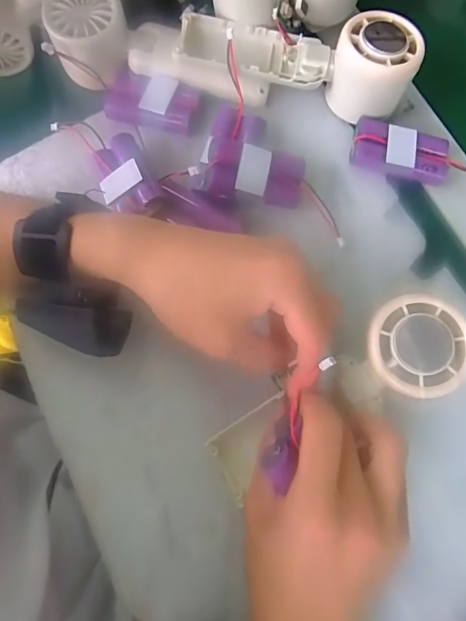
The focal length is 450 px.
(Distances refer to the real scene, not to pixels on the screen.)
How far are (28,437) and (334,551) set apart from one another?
24.0 centimetres

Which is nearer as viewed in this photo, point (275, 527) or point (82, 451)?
point (275, 527)

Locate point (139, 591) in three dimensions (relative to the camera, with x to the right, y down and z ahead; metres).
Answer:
(-0.055, 0.164, 0.288)

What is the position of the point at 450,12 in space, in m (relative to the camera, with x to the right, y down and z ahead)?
(0.197, -0.271, 0.370)

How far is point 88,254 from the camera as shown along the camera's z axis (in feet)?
0.783

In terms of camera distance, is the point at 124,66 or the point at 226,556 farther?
the point at 124,66

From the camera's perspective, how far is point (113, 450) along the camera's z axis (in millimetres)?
301

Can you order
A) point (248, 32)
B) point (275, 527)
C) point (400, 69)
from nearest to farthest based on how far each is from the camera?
point (275, 527) < point (400, 69) < point (248, 32)

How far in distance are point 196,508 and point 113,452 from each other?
6.3 cm

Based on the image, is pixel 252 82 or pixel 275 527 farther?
pixel 252 82

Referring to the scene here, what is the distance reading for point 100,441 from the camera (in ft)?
0.994

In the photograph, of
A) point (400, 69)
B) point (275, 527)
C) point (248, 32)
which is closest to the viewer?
point (275, 527)

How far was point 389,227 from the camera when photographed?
0.304 meters

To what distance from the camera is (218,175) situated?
28.2 cm

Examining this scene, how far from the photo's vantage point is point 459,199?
312mm

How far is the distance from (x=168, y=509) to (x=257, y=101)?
283 millimetres

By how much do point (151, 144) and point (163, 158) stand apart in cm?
1.5

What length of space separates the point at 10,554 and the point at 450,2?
1.732ft

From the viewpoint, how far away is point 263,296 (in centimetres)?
22.3

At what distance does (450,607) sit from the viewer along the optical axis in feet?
0.880

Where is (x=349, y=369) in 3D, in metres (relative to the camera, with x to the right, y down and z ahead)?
(0.069, 0.033, 0.268)

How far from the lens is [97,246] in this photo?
0.237 meters

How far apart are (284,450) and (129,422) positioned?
0.380 feet
